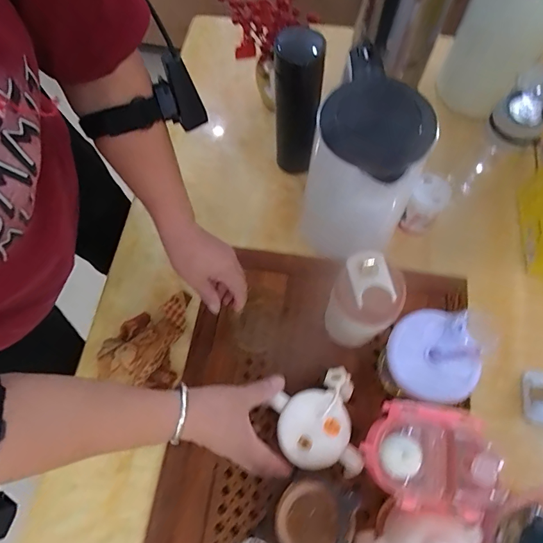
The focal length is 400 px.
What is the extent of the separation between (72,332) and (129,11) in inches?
19.89

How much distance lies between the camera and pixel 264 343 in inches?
22.03

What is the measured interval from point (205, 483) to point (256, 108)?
25.67 inches

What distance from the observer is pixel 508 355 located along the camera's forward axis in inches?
22.24

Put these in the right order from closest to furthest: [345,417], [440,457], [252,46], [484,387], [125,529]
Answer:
1. [440,457]
2. [345,417]
3. [125,529]
4. [484,387]
5. [252,46]

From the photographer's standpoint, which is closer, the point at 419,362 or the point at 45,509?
the point at 419,362

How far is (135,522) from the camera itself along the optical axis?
0.479m

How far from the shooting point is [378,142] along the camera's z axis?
427 millimetres

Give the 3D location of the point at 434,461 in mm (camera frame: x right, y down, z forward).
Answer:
(148, 172, 359)

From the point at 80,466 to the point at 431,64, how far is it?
105.2 centimetres

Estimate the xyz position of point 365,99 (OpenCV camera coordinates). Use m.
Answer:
(0.104, -0.191, 0.438)

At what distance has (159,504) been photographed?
484mm

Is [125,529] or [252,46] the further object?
[252,46]

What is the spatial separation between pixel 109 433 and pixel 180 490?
0.197 metres

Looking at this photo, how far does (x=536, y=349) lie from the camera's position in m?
0.552

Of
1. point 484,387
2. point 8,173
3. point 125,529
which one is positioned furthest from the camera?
point 484,387

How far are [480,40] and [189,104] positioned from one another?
63.6 centimetres

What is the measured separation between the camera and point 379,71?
0.456 meters

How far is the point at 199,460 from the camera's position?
0.499 metres

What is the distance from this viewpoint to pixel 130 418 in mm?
352

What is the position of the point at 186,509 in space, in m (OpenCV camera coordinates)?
(-0.102, 0.288, 0.481)

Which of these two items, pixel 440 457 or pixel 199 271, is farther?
pixel 199 271

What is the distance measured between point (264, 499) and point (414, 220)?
436mm
